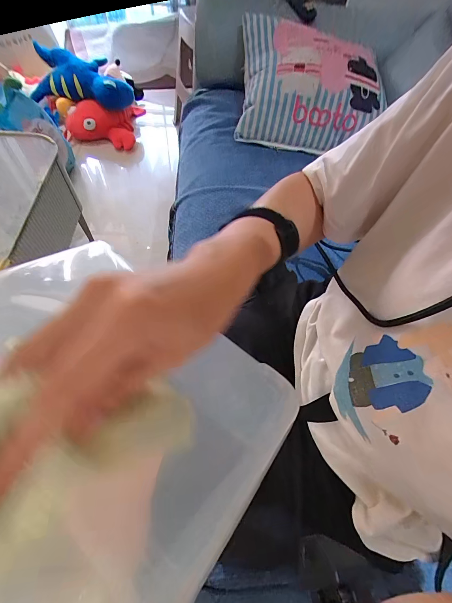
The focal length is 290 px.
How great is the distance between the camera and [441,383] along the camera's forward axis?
20.2 centimetres

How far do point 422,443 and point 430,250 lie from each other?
0.470 ft

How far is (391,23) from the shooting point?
71.5 centimetres

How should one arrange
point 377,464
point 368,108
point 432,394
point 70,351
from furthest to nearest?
1. point 368,108
2. point 377,464
3. point 432,394
4. point 70,351

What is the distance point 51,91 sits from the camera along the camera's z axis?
129.5cm

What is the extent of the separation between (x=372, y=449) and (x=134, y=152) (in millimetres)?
1730

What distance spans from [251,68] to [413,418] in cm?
86.7

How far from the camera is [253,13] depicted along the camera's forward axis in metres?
0.72

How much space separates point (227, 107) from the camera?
0.80 meters

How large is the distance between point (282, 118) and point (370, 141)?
21.30 inches

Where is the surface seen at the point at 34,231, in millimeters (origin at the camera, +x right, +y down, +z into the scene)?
(-647, -235, 971)

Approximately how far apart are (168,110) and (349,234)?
8.146ft

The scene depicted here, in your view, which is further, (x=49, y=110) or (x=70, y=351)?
(x=49, y=110)

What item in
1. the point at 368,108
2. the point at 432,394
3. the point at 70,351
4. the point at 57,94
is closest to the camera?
the point at 70,351

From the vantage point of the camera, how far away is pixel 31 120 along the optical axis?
1.07 meters

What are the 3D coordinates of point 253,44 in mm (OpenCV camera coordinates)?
(73, -679, 761)

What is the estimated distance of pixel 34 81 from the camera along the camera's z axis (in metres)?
1.44

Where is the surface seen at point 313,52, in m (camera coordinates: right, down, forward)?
(0.208, -0.589, 0.681)

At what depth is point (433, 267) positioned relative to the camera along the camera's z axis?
7.81 inches

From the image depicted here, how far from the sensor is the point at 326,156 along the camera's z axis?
285mm

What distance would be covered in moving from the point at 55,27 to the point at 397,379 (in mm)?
2427

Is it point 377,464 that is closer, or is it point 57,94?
point 377,464

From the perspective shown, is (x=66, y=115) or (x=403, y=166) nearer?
(x=403, y=166)
